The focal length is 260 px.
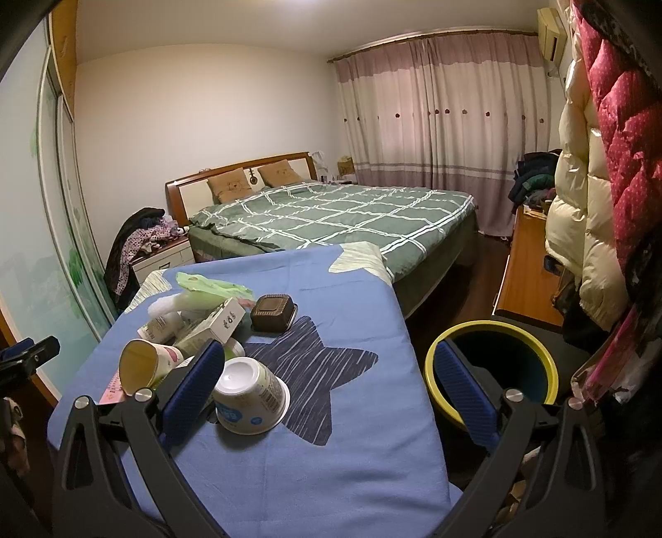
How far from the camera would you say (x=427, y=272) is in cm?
127.2

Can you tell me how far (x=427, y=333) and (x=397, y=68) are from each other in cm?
320.1

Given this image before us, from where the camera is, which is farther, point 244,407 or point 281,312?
point 281,312

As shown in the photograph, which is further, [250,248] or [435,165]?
[435,165]

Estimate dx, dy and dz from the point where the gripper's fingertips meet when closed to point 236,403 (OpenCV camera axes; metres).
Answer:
(-0.095, 0.098, 0.091)

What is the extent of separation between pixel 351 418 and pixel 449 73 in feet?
11.165

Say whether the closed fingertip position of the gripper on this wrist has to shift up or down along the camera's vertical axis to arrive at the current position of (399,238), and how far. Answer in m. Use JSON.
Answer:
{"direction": "up", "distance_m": 0.190}

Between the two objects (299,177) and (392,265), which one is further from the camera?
(299,177)

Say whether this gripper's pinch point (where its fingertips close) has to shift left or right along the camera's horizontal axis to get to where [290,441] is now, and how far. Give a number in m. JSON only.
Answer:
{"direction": "left", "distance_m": 0.040}

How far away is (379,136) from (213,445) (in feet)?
11.946

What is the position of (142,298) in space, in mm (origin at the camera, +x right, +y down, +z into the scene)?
(-489, 73, 537)

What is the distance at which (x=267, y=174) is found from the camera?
9.017 ft

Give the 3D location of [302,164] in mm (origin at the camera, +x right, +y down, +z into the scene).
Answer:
(-340, -1401, 3158)

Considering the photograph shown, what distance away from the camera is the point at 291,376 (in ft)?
0.992

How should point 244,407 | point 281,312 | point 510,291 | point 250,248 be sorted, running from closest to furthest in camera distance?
point 244,407 < point 281,312 < point 510,291 < point 250,248

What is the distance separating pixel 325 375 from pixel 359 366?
0.045 metres

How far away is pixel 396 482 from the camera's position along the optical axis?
164 millimetres

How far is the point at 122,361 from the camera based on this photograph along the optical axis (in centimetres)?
22.4

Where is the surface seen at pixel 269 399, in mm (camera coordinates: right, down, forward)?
(-62, 136, 239)

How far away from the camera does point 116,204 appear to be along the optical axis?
1.726 metres

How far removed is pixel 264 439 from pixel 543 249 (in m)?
1.326

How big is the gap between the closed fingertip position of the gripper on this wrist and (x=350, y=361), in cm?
20.6

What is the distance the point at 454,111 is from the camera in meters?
2.290

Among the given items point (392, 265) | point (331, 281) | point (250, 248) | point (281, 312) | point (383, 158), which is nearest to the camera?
point (281, 312)

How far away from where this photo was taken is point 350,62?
2797 mm

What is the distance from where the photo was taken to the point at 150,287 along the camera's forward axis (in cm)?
57.1

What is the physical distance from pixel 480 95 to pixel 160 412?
130.31 inches
